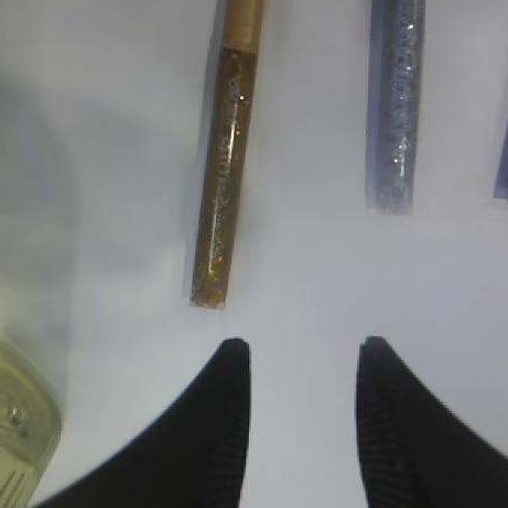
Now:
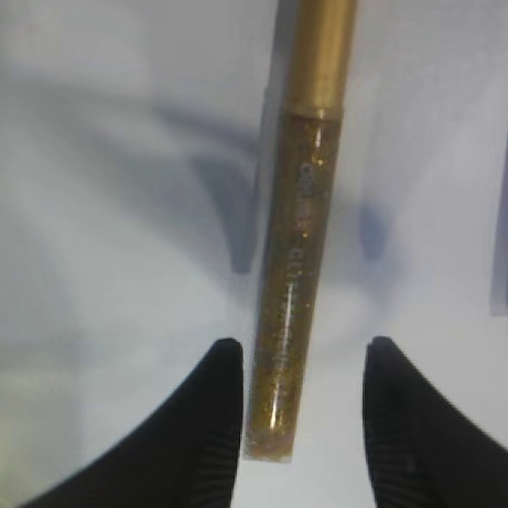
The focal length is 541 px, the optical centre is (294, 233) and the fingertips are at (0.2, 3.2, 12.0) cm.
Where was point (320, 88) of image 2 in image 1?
[243, 32]
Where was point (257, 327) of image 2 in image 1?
[202, 197]
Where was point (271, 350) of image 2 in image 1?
[210, 213]
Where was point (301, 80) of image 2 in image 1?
[232, 27]
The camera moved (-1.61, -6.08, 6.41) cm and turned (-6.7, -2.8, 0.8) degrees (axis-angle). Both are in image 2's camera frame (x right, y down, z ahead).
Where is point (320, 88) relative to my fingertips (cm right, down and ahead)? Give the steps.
In image 1: (243, 32)
Lens distortion: small
Corrected for the turn = (243, 32) rotated by (6.7, 2.8, -0.8) degrees = (264, -42)
Shift in y = -42 − 88 = -130 px
Pixels from centre = -42 − 233 = -275 px
Depth = (focal length × move down − pixels from centre × move ahead) ÷ shift = (541 × (-6.08) − (-275) × 6.41) ÷ (-130) = (-3289.28 − (-1762.75)) ÷ (-130) = -1526.53 ÷ (-130) = 11.7 cm
Right of the camera = (x − centre x) × depth ÷ focal length = (320 − 294) × 11.7 ÷ 541 = 0.6 cm
Down from the camera = (y − centre y) × depth ÷ focal length = (88 − 233) × 11.7 ÷ 541 = -3.1 cm
Offset = (right, down, depth) − fingertips = (0.6, -3.1, 11.7) − (0.2, 3.2, 12.0) = (0.4, -6.3, -0.3) cm
Between the fingers? no
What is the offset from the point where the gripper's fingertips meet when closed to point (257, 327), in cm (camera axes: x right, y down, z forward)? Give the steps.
In image 1: (202, 197)
Lens distortion: small
Corrected for the turn = (202, 197) rotated by (6.7, 2.8, -0.8) degrees = (227, 134)
Shift in y = 134 − 327 = -193 px
Pixels from centre = 134 − 233 = -99 px
Depth = (focal length × move down − pixels from centre × move ahead) ÷ shift = (541 × (-6.08) − (-99) × 6.41) ÷ (-193) = (-3289.28 − (-634.59)) ÷ (-193) = -2654.69 ÷ (-193) = 13.8 cm
Right of the camera = (x − centre x) × depth ÷ focal length = (257 − 294) × 13.8 ÷ 541 = -0.9 cm
Down from the camera = (y − centre y) × depth ÷ focal length = (327 − 233) × 13.8 ÷ 541 = 2.4 cm
Offset = (right, down, depth) − fingertips = (-0.9, 2.4, 13.8) − (0.2, 3.2, 12.0) = (-1.1, -0.8, 1.8) cm
Between the fingers? no
